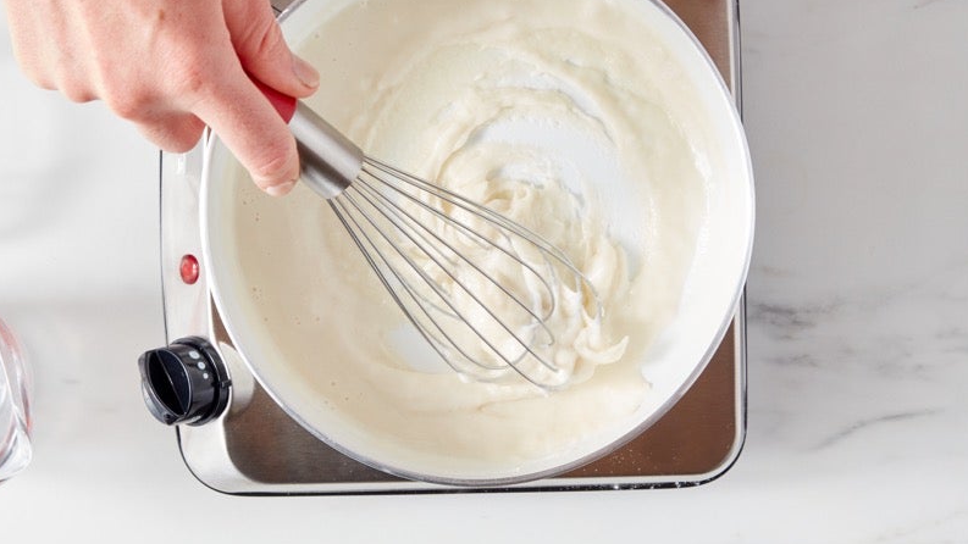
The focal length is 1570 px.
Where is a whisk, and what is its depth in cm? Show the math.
Position in the image: (448, 260)
Endpoints: (260, 88), (565, 365)
Apparent size = √((565 - 260)² + (365 - 88)²) = 412 px
Real size ≈ 15.3 cm
Depth = focal length × real size / apparent size = 1570 × 15.3 / 412 = 58.3 cm
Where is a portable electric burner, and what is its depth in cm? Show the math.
Position in the image: (313, 466)
Endpoints: (147, 397), (740, 93)
Apparent size = √((740 - 147)² + (397 - 93)²) = 666 px
Real size ≈ 24.6 cm
Depth = focal length × real size / apparent size = 1570 × 24.6 / 666 = 58.0 cm
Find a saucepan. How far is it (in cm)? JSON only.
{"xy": [663, 233], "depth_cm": 58.0}
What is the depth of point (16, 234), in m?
0.62
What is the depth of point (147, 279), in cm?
61.8
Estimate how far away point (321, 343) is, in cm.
58.7
